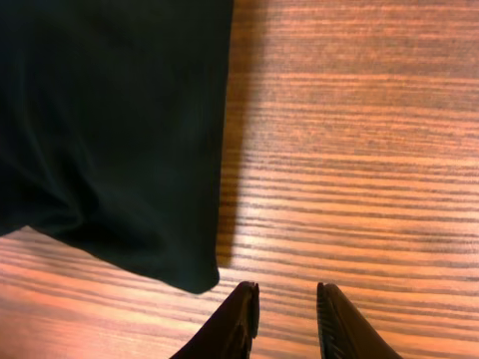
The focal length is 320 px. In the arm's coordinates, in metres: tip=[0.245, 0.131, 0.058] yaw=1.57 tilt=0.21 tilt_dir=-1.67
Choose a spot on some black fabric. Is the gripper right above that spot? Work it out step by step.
Black fabric: pixel (98, 71)
Where the gripper would land: (317, 195)
Error right in the image ~ -0.110 m
Error up in the image ~ 0.055 m
Image right, in the arm's axes = (cos(yaw), sin(yaw)) = (cos(1.57), sin(1.57)) = (0.001, 1.000)
Image up, in the arm's axes = (-sin(yaw), cos(yaw)) = (-1.000, 0.001)
Move = error right * image right + error up * image up = -0.110 * (0.001, 1.000) + 0.055 * (-1.000, 0.001) = (-0.055, -0.110) m
New position = tip + move = (0.245, 0.131) + (-0.055, -0.110) = (0.190, 0.021) m
Length of the move = sqrt((-0.055)**2 + (-0.110)**2) = 0.123 m
Lined up (within 0.02 m)? 0.123 >= 0.02, so no
